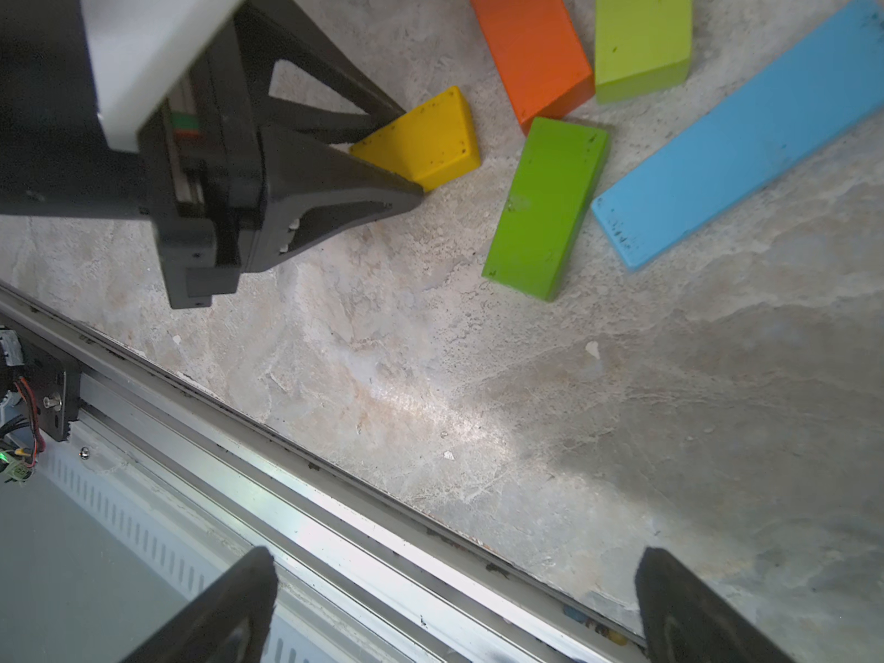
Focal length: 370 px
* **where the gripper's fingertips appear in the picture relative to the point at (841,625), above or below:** Above.
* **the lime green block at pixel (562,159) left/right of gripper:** Right.
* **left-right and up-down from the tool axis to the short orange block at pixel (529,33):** Right 2.6 centimeters, then up 12.5 centimeters.
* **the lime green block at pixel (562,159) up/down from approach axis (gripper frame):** Up 8.5 centimeters.
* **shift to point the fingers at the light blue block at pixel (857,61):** Right 11.4 centimeters, then up 11.0 centimeters.
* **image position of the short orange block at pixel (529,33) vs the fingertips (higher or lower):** Higher.
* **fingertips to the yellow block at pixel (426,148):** 15.0 centimeters.
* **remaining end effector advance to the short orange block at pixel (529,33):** 11.2 centimeters.
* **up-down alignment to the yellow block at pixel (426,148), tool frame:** Up 8.9 centimeters.
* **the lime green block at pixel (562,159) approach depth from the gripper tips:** 9.3 centimeters.
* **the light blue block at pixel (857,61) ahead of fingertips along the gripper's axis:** 6.9 centimeters.
